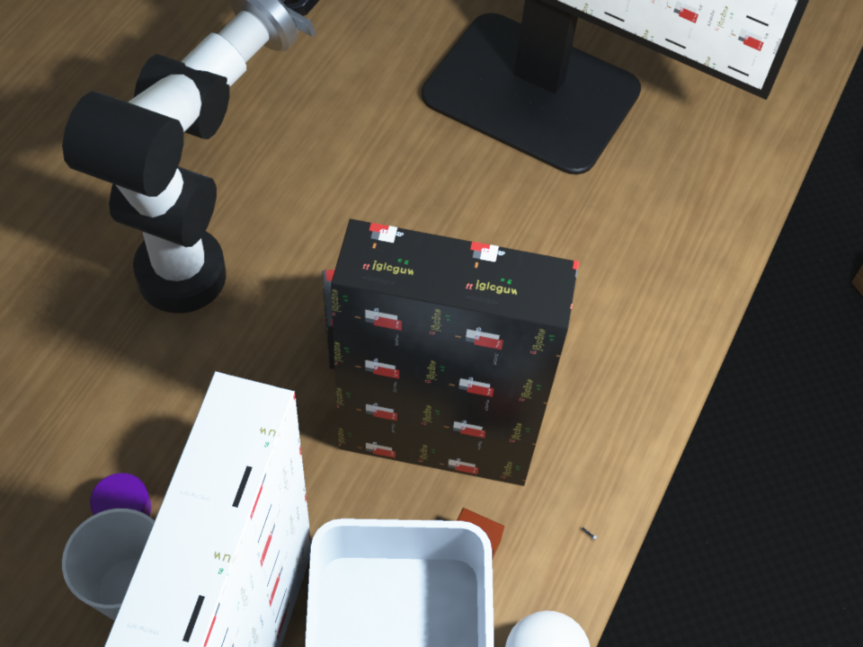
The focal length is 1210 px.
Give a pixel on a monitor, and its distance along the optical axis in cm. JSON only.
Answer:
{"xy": [589, 90], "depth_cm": 140.2}

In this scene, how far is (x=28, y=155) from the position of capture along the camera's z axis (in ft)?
4.361

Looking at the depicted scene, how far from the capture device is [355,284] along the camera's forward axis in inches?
35.87

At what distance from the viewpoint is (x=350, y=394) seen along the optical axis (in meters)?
1.059

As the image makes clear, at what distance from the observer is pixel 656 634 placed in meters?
2.021

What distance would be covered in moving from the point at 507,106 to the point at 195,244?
1.353ft

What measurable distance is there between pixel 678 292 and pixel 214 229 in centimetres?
49.7

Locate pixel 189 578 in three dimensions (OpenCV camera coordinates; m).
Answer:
(-0.154, 0.162, 0.767)

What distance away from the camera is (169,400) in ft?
3.881

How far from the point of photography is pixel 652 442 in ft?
3.882

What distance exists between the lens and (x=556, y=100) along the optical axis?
1392mm

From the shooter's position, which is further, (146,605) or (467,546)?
(467,546)

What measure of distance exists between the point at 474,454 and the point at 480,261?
252 mm

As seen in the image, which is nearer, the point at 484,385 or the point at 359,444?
the point at 484,385

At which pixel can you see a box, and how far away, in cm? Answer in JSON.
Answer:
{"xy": [446, 349], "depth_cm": 96.0}

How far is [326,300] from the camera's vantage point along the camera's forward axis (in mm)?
1151

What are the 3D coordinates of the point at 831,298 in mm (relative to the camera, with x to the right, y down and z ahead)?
(790, -49, 2384)

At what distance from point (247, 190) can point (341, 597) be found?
1.544ft

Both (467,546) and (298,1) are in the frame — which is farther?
(298,1)
